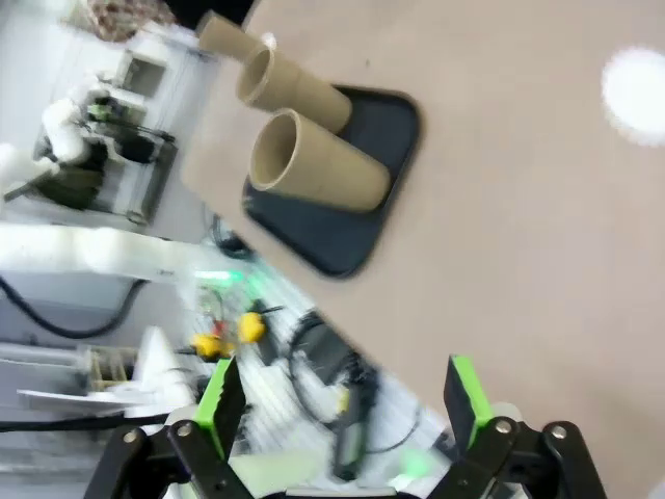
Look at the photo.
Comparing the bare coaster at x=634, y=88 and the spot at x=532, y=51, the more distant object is the spot at x=532, y=51.
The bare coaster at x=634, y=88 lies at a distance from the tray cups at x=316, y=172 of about 0.345 m.
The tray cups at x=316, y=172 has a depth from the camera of 0.374 m.
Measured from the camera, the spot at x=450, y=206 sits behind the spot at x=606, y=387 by 0.142 m.
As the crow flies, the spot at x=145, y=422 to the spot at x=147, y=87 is 3.936 m.
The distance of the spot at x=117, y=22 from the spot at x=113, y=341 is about 3.832 m.
